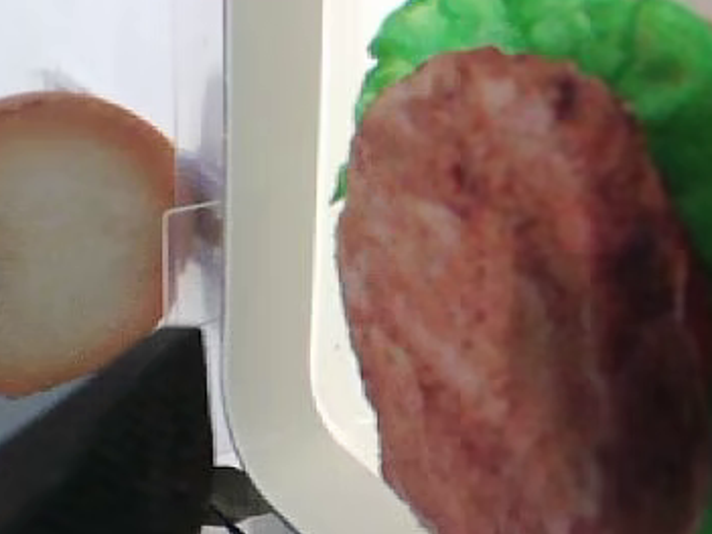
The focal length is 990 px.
**Question:** Depth to the surface at [301, 445], please. In centimetres, please.
**Answer:** I'd say 30.5 cm.

**Question:** How far is the surface at [544, 281] from where the picture was taken? In centimetres, please.
**Answer:** 13.2 cm.

**Question:** please estimate depth for the surface at [250, 346]
In centimetres, please.
**Answer:** Close to 29.8 cm.

**Question:** what is distance of the surface at [195, 423] to the camera
In centimetres, please.
**Answer:** Estimated at 11.9 cm.

